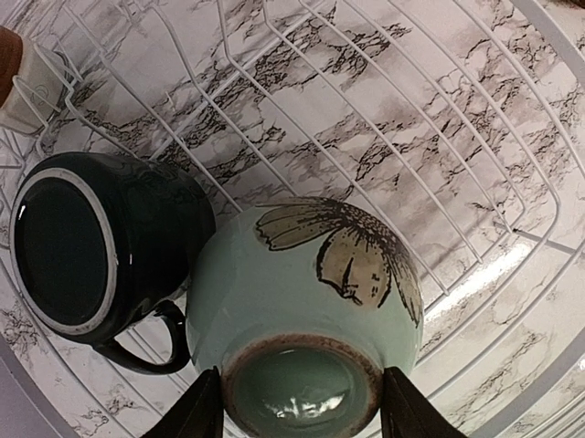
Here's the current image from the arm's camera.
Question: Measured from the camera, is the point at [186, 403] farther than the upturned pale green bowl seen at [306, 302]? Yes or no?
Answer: no

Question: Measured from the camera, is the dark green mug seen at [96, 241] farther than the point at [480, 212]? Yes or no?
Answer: no

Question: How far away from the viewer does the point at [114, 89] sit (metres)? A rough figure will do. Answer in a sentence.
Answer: The depth of the point at [114, 89] is 0.20m.

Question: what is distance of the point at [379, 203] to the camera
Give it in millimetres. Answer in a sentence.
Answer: The z-distance from the camera to the point at [379, 203] is 197mm.

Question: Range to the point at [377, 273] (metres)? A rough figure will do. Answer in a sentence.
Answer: The point at [377, 273] lies at roughly 0.11m from the camera.

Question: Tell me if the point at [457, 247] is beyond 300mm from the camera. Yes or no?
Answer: no

